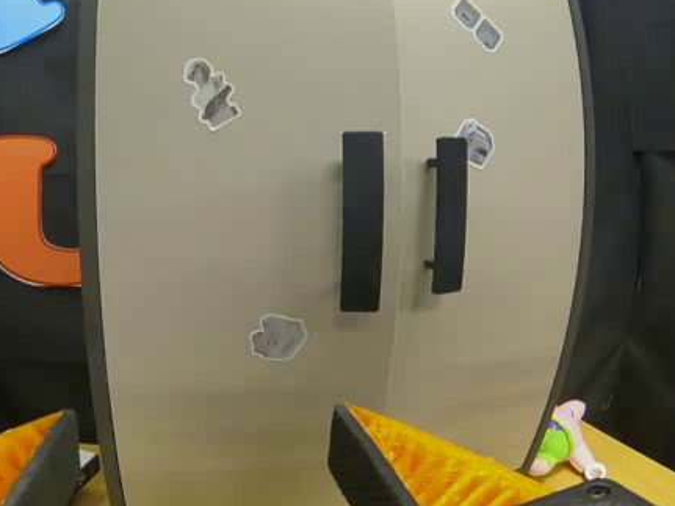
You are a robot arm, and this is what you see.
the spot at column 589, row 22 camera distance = 106.4 centimetres
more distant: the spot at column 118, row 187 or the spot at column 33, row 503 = the spot at column 118, row 187
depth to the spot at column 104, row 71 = 33.4 centimetres
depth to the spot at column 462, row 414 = 51.0 centimetres
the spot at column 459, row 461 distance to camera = 11.9 centimetres
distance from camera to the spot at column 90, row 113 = 34.1 centimetres
